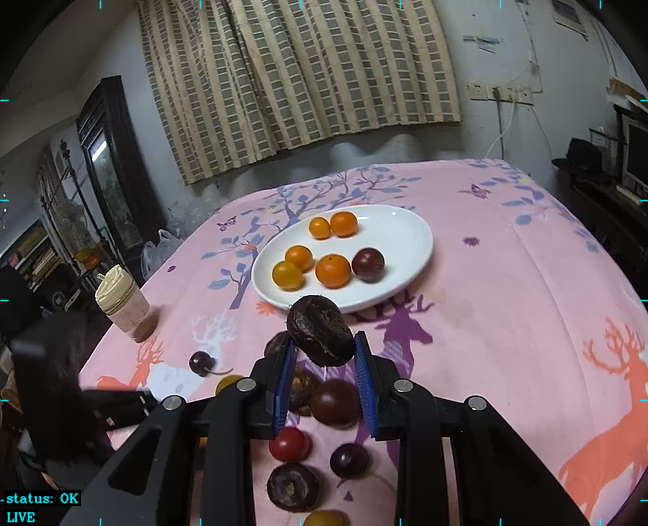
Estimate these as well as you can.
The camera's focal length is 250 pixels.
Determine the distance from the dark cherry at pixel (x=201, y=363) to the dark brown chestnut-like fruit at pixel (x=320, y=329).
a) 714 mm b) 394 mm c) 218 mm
c
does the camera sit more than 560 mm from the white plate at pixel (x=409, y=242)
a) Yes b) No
b
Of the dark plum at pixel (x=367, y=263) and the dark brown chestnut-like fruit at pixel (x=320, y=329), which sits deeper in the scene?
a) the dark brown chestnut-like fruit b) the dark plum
b
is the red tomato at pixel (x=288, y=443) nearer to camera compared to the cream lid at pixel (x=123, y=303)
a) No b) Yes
b
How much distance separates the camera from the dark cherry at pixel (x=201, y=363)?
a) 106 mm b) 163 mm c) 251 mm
c
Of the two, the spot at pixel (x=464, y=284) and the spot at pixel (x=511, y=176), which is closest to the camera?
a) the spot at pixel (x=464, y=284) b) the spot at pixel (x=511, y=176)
a
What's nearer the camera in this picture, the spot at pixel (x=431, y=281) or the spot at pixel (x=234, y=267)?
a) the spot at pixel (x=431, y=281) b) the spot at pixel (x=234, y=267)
a
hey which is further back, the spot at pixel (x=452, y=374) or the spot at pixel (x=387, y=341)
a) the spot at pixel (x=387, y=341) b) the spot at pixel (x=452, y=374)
a
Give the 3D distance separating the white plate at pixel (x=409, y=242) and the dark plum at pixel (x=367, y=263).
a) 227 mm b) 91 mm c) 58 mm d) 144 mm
b
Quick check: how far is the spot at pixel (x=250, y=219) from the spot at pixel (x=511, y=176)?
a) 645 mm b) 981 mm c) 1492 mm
a
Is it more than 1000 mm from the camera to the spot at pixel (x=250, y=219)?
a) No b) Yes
a
